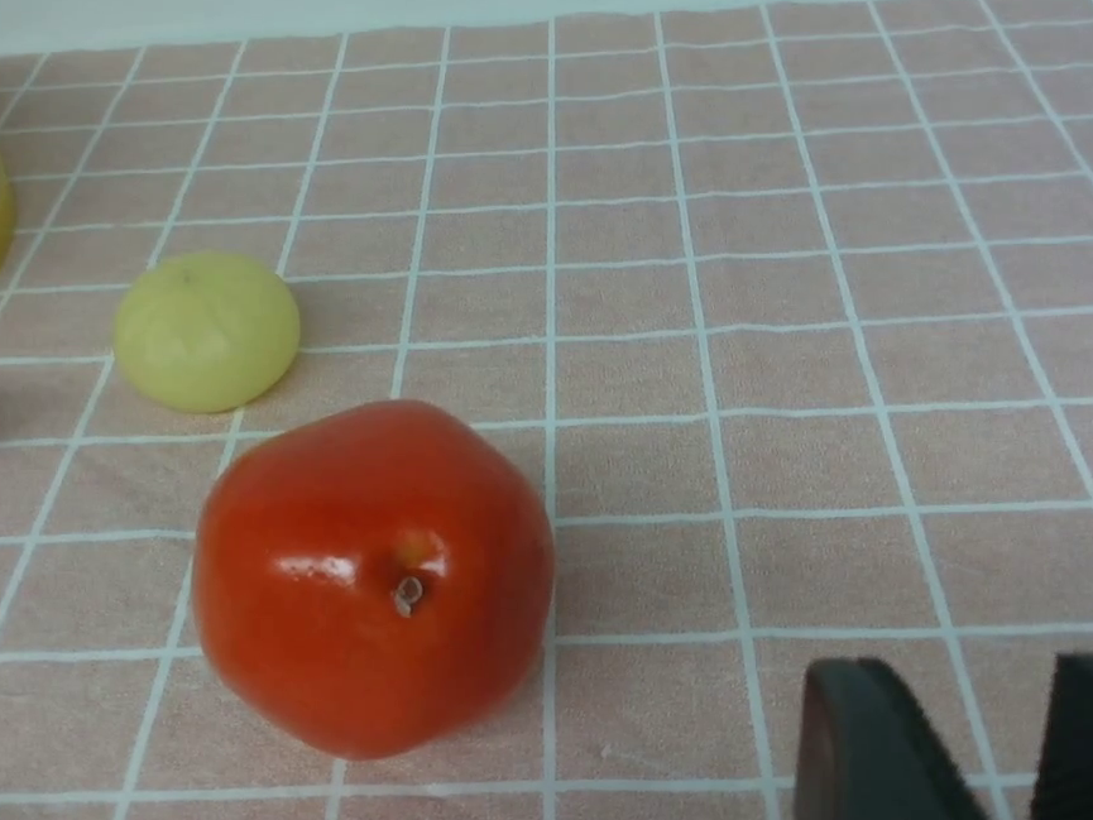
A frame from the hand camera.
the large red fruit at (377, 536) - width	8cm.
